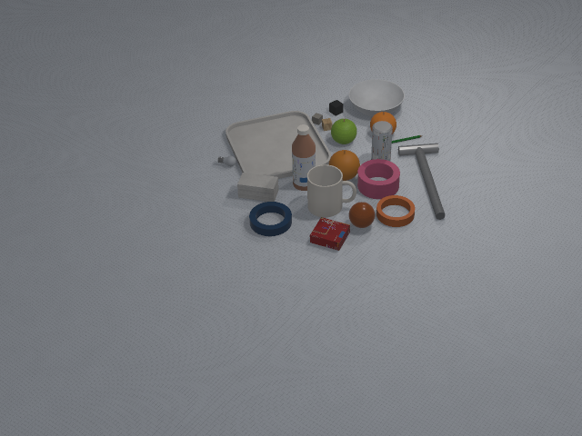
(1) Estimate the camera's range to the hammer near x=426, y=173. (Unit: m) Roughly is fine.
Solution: 2.5
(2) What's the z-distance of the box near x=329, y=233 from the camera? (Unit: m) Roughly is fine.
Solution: 2.3
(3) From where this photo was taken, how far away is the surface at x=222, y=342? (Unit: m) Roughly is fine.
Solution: 2.1
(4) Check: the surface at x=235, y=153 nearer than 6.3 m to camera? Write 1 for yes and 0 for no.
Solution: 1
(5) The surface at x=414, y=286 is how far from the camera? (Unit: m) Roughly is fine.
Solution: 2.2
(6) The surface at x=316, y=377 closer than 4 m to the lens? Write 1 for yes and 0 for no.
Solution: 1
